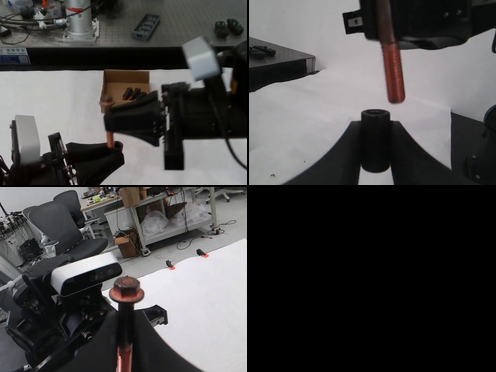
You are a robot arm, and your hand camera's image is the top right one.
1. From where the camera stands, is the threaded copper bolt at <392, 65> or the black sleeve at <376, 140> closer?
The black sleeve
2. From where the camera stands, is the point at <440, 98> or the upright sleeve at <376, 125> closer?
The upright sleeve at <376, 125>
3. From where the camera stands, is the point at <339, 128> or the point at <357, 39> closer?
The point at <339, 128>
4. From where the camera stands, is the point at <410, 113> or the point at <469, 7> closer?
The point at <469, 7>
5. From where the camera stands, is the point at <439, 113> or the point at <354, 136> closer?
The point at <354, 136>
